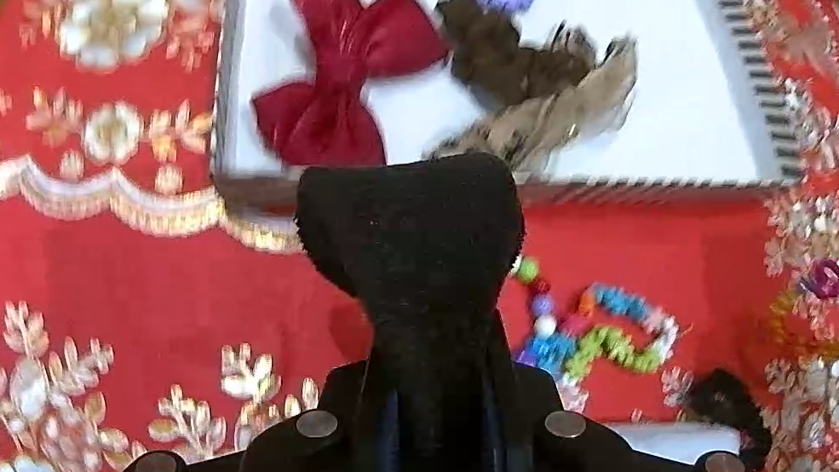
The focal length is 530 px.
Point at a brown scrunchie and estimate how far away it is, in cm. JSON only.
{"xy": [491, 61], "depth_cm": 24.7}
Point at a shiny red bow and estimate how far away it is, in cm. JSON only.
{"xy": [307, 123], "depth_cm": 21.2}
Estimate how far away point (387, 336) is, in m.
0.09
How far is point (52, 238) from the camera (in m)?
0.18
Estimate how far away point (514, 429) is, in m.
0.08
